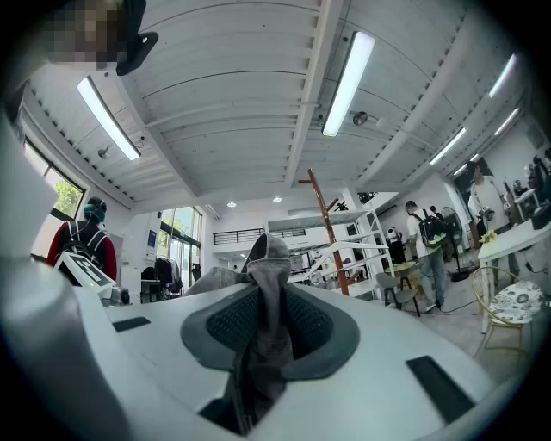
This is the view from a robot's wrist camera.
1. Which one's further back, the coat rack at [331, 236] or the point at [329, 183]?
The point at [329, 183]
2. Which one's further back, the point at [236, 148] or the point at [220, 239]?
The point at [220, 239]
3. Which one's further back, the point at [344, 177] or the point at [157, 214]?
The point at [157, 214]
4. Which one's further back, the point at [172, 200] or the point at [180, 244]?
The point at [180, 244]
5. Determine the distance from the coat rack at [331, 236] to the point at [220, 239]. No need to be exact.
Roughly 27 ft
